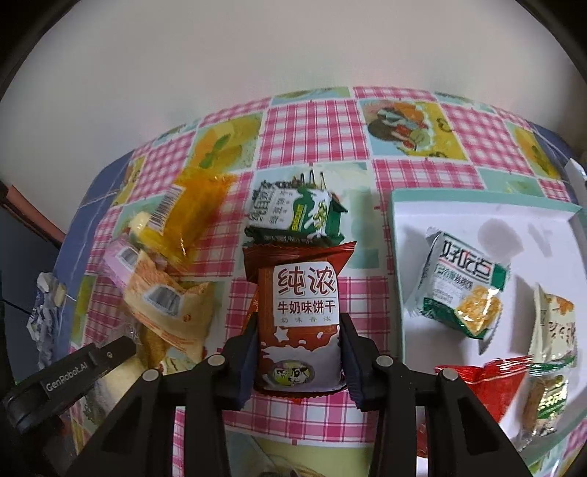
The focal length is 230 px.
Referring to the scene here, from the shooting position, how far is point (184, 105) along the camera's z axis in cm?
29.5

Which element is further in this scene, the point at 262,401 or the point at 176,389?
the point at 262,401

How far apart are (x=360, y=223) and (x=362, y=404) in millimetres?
141

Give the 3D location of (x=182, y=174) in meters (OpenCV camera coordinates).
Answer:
(-0.114, -0.084, 0.193)

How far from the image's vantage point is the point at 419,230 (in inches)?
6.20

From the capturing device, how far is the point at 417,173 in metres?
0.185

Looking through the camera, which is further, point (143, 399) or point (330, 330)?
point (330, 330)

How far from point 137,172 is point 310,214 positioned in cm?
36.0

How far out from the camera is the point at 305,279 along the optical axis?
10.6 centimetres

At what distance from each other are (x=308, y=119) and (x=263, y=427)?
1.033 ft

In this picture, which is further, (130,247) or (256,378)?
(130,247)

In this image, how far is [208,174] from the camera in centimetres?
20.3

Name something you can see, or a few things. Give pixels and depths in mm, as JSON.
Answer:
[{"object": "green-and-white packet", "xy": [462, 290], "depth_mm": 109}, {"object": "red milk biscuit packet", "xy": [297, 293], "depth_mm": 103}, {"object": "white tray", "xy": [396, 257], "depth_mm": 129}, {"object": "green biscuit packet", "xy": [293, 216], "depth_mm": 159}]

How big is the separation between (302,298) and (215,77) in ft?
1.194

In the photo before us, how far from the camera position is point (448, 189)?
0.136 meters

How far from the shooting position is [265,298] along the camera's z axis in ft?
0.341

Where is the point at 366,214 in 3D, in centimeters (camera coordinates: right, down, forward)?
(5.7, -3.7, 17.9)

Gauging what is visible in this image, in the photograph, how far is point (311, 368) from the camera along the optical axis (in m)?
0.089
